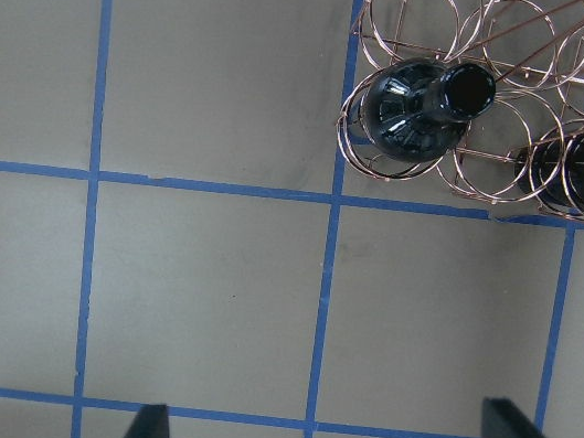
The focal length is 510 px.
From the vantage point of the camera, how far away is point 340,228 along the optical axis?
0.515m

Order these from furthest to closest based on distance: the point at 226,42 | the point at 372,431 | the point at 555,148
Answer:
the point at 372,431 > the point at 226,42 > the point at 555,148

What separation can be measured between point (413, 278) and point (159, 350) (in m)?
0.271

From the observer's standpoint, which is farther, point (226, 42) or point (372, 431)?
point (372, 431)

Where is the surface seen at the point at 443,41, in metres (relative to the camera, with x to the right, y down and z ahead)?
(0.146, -0.171, 0.499)

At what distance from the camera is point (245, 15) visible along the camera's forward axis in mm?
496

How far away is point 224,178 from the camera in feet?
1.676

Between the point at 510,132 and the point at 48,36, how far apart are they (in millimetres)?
461

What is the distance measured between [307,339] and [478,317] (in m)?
0.175

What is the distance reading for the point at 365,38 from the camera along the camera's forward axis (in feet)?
1.635

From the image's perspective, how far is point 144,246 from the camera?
518 millimetres

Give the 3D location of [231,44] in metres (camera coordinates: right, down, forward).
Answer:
(-0.059, -0.169, 0.498)

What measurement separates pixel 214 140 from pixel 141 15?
138 millimetres

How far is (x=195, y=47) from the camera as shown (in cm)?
49.9

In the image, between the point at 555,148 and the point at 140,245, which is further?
the point at 140,245

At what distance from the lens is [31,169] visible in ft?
1.678

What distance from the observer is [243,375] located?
20.87 inches

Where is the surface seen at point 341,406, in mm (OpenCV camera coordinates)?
(52, 195, 533)

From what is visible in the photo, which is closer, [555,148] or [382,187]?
[555,148]

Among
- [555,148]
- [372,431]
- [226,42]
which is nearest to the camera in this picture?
[555,148]

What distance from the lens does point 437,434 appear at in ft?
1.757

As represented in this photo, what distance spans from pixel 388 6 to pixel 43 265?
0.429 m

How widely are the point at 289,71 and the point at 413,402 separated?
35.9 centimetres
